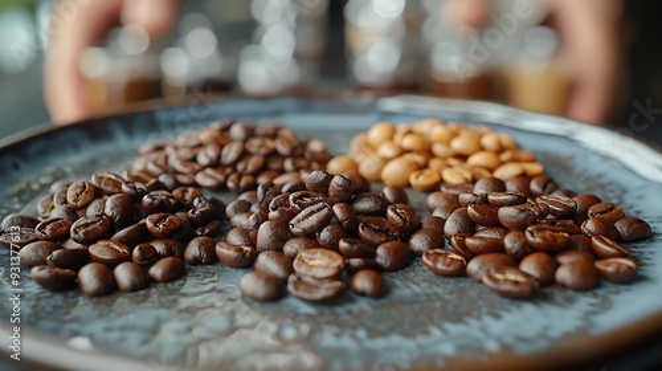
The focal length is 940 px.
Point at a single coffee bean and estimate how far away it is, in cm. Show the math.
Position in the image: (314, 289)
Edge pixels: (287, 284), (342, 293)
Span in pixels = sqrt((342 - 287)**2 + (293 - 284)**2) = 56 px
Real span ~ 1.2 cm
Depth = focal length * real span / span in pixels = 940 * 1.2 / 56 = 20.1 cm
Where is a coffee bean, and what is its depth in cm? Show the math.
Position in the image: (510, 282)
Edge pixels: (483, 276), (536, 288)
Span in pixels = sqrt((536 - 483)**2 + (288 - 276)**2) = 54 px
Real span ~ 1.1 cm
Depth = focal length * real span / span in pixels = 940 * 1.1 / 54 = 19.1 cm
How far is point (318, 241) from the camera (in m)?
0.219
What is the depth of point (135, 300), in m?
0.202
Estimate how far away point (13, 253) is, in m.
0.221
